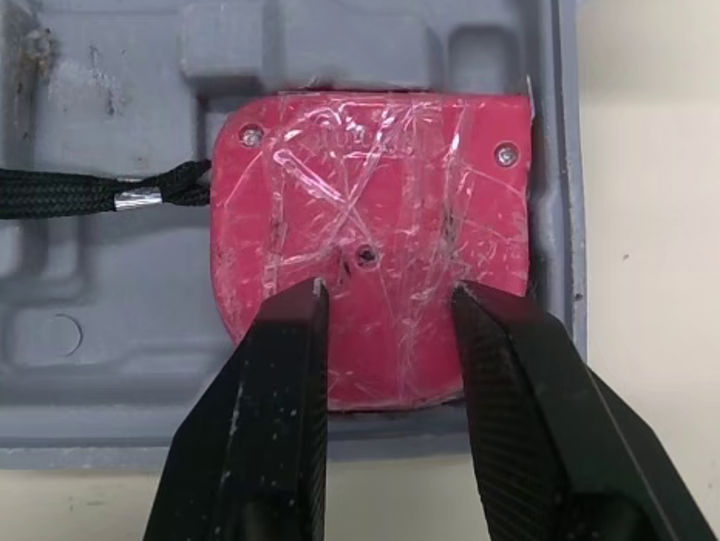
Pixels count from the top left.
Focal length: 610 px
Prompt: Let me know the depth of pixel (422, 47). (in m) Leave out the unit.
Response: 0.108

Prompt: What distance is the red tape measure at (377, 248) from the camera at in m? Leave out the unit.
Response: 0.104

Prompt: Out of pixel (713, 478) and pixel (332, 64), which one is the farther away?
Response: pixel (713, 478)

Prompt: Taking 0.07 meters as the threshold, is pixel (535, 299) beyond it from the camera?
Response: yes

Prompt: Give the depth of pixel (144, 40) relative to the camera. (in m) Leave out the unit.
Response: 0.115

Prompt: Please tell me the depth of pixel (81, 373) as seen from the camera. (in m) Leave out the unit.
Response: 0.116

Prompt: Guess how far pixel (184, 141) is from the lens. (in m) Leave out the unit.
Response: 0.116

